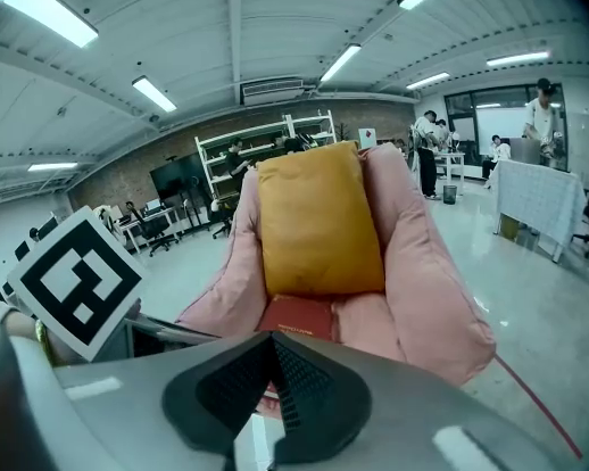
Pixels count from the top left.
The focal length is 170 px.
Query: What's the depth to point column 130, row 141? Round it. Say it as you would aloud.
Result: two hundred ninety-six centimetres
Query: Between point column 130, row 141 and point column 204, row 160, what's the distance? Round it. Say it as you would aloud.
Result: two hundred forty centimetres
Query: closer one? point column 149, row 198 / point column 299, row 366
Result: point column 299, row 366
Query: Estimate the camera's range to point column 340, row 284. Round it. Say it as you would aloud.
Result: forty-seven centimetres
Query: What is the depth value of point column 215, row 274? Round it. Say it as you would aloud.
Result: forty-six centimetres
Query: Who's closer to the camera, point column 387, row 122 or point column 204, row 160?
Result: point column 204, row 160
